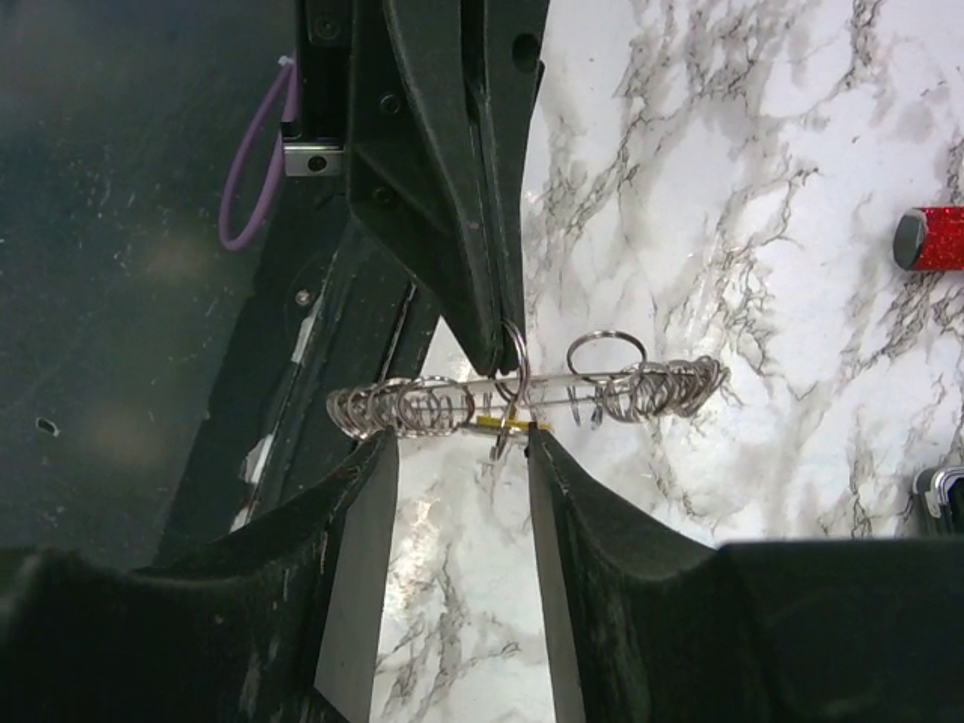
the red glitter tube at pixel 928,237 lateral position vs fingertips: right: 10.7 in
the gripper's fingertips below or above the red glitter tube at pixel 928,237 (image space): below
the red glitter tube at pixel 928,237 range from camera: 13.7 in
